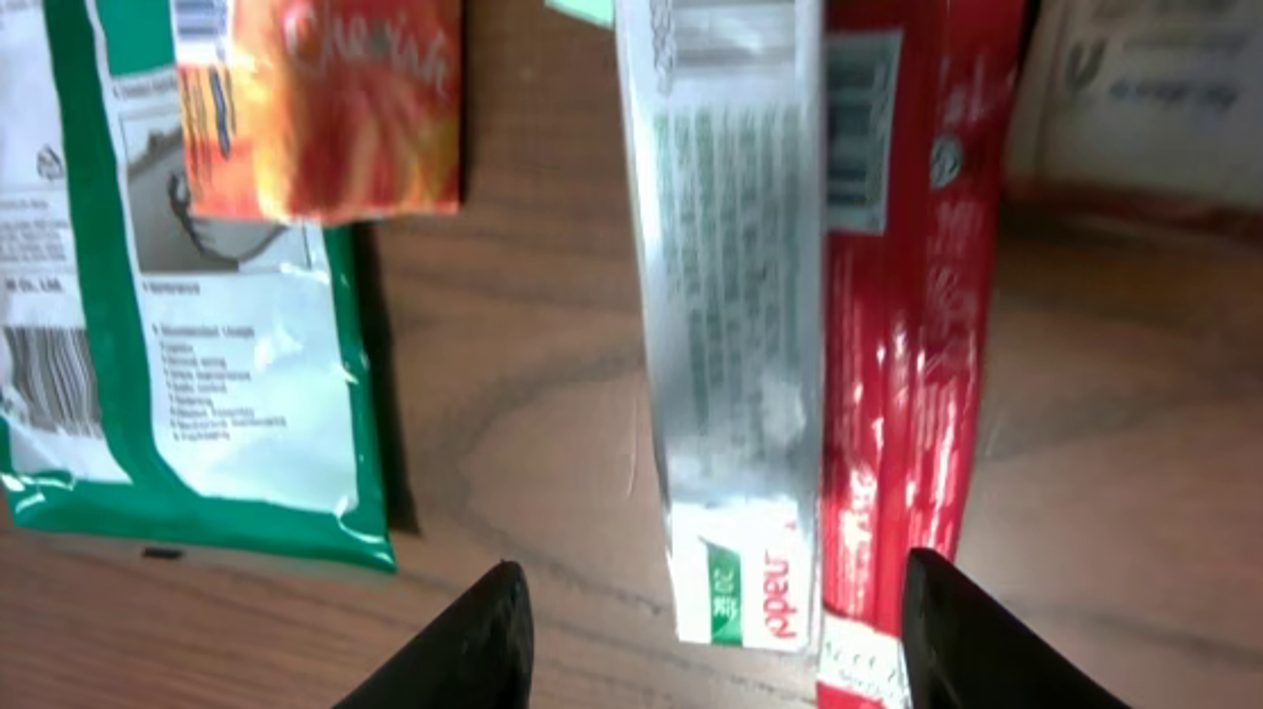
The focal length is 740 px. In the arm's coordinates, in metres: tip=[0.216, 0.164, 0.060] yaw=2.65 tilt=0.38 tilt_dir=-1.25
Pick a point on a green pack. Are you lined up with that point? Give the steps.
Green pack: at (187, 419)
Where the gripper would land: (745, 544)
Gap right in the picture ≈ -0.158 m
Gap up in the picture ≈ 0.001 m
Picture right, in the arm's axes = (cos(yaw), sin(yaw)) = (cos(2.65), sin(2.65)) = (-0.882, 0.472)
Picture up, in the arm's axes = (-sin(yaw), cos(yaw)) = (-0.472, -0.882)
Move = gap right × picture right + gap up × picture up = -0.158 × (-0.882, 0.472) + 0.001 × (-0.472, -0.882) = (0.139, -0.075) m
Target = tip + move = (0.216, 0.164) + (0.139, -0.075) = (0.355, 0.089) m
Distance to move = √(0.139² + (-0.075)²) = 0.158 m
Lined up (within 0.02 m)? 0.158 ≥ 0.02, so no
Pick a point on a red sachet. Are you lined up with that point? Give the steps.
Red sachet: at (923, 35)
Where the gripper would land: (745, 544)
Gap right in the picture ≈ 0.024 m
Gap up in the picture ≈ 0.081 m
Picture right, in the arm's axes = (cos(yaw), sin(yaw)) = (cos(2.65), sin(2.65)) = (-0.882, 0.472)
Picture up, in the arm's axes = (-sin(yaw), cos(yaw)) = (-0.472, -0.882)
Move = gap right × picture right + gap up × picture up = 0.024 × (-0.882, 0.472) + 0.081 × (-0.472, -0.882) = (-0.059, -0.060) m
Target = tip + move = (0.216, 0.164) + (-0.059, -0.060) = (0.157, 0.104) m
Distance to move = √((-0.059)² + (-0.060)²) = 0.084 m
Lined up (within 0.02 m)? 0.084 ≥ 0.02, so no
